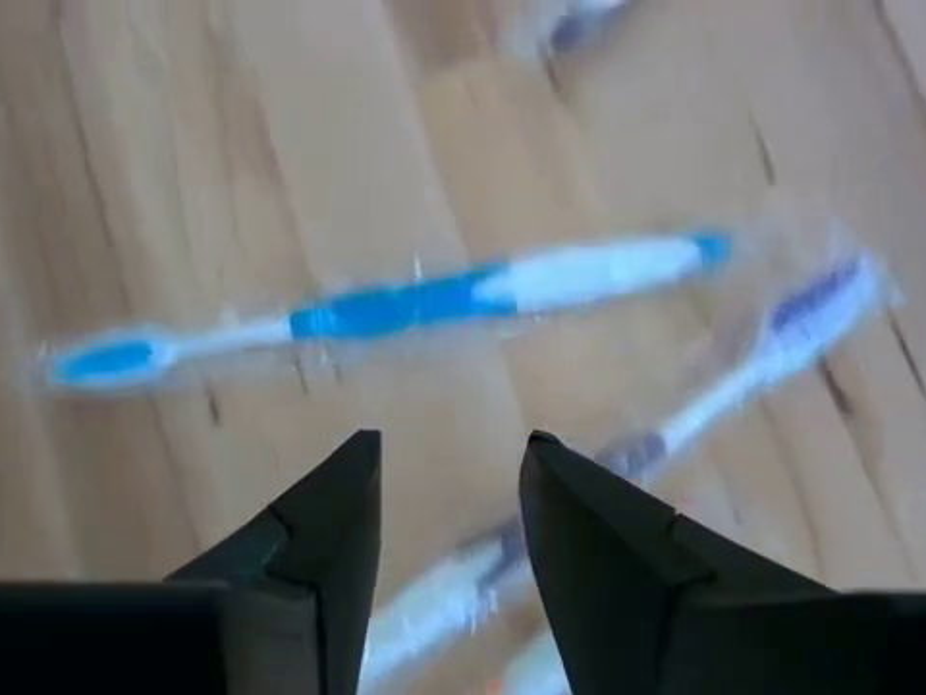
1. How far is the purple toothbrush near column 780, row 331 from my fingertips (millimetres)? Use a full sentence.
The gap from the gripper tips to the purple toothbrush near column 780, row 331 is around 98 millimetres.
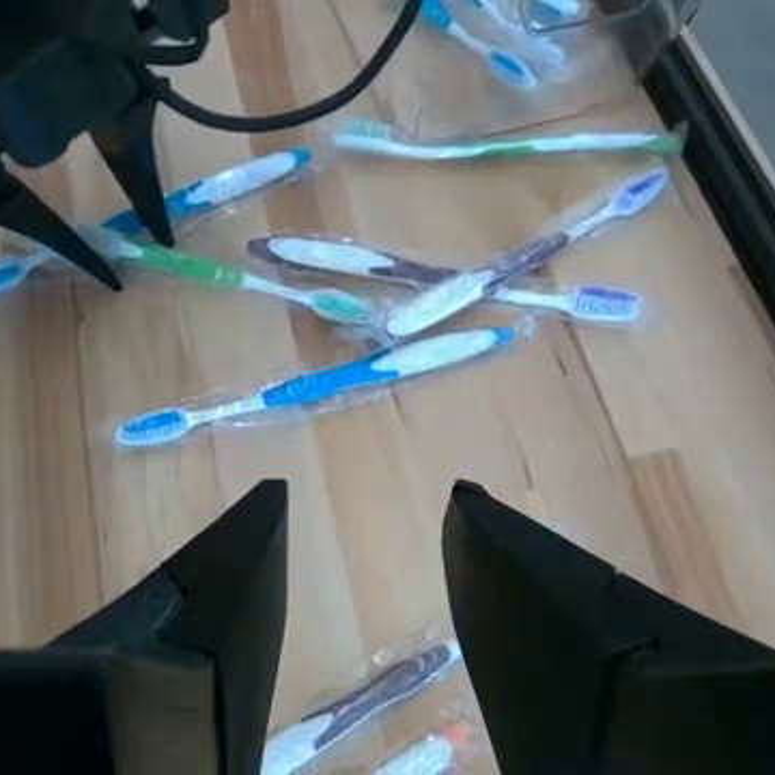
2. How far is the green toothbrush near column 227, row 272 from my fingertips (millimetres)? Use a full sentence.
The gap from the gripper tips to the green toothbrush near column 227, row 272 is around 246 millimetres.
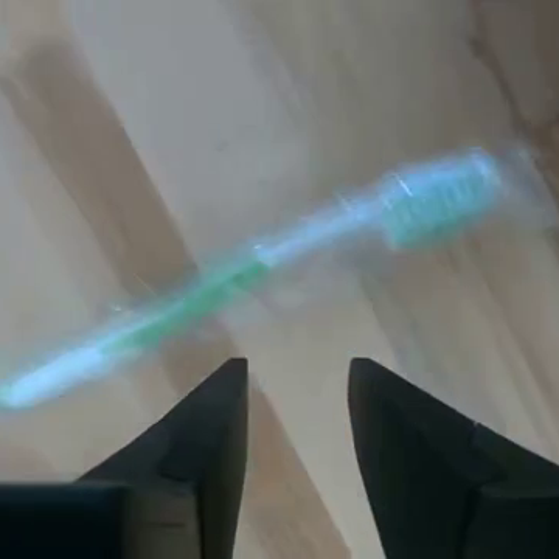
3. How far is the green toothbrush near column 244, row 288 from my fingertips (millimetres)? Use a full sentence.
The gap from the gripper tips to the green toothbrush near column 244, row 288 is around 55 millimetres.
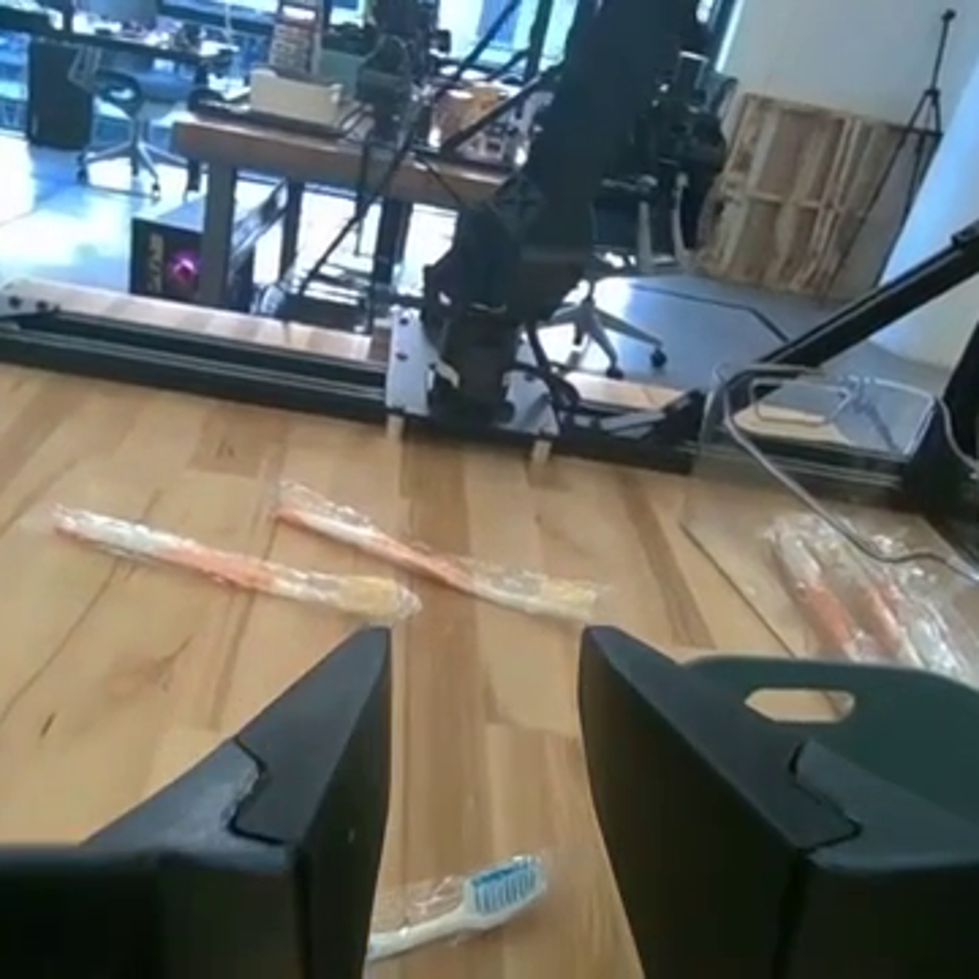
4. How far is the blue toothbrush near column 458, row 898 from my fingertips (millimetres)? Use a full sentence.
The gap from the gripper tips to the blue toothbrush near column 458, row 898 is around 229 millimetres.
